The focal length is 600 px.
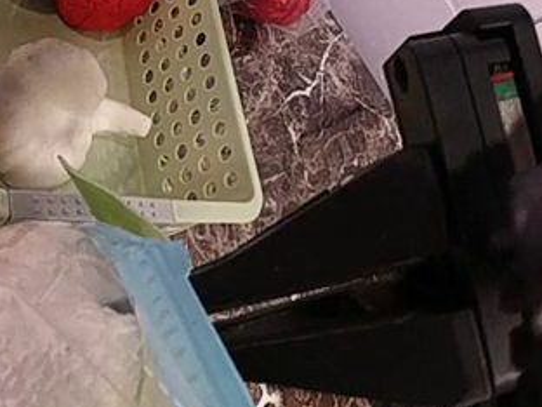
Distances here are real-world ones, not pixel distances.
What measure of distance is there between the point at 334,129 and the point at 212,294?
46.9cm

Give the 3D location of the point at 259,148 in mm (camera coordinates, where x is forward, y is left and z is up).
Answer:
(470, 9, 43)

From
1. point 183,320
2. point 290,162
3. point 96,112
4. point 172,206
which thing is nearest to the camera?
point 183,320

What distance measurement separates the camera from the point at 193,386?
0.317 ft

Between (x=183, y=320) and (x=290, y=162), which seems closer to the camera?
(x=183, y=320)

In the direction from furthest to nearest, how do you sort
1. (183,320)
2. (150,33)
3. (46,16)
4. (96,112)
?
1. (150,33)
2. (46,16)
3. (96,112)
4. (183,320)

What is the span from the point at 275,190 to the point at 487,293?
1.201 feet

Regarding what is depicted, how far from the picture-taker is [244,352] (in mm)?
118

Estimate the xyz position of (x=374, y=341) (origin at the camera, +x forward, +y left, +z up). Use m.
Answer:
(0.109, -0.019, -0.026)

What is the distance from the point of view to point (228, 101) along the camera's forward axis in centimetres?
32.7

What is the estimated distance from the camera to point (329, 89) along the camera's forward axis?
1.955 feet

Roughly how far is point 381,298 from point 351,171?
46.0cm

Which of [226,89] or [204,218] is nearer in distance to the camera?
[204,218]

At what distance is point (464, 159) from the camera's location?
0.346 ft

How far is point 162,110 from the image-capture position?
0.359 metres

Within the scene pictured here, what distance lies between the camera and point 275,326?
0.398 feet

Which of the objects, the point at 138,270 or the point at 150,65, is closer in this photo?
the point at 138,270

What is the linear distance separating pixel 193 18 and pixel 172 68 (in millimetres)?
33

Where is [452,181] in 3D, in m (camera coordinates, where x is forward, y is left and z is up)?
(0.105, -0.033, 0.004)

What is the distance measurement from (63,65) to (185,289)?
20.3cm

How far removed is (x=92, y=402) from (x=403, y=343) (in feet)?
0.203

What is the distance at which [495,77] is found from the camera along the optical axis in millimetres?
107

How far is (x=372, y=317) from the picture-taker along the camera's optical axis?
0.368ft
